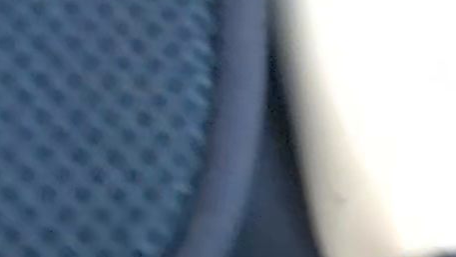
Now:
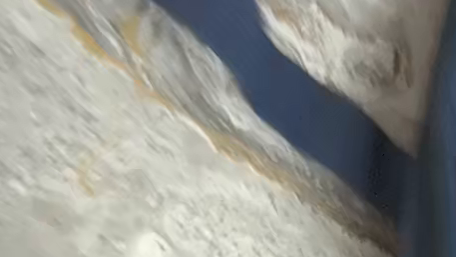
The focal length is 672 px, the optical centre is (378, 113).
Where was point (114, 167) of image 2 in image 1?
out of view
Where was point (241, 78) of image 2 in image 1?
out of view
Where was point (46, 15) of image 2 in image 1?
out of view
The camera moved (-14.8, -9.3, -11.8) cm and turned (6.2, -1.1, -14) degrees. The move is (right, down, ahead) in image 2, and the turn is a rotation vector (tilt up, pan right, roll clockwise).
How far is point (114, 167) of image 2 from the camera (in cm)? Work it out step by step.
Same point in image 1: out of view, so can't triangulate
Estimated depth ≈ 19.3 cm
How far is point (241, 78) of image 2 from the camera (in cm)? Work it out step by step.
Same point in image 1: out of view, so can't triangulate
Estimated depth ≈ 21.6 cm
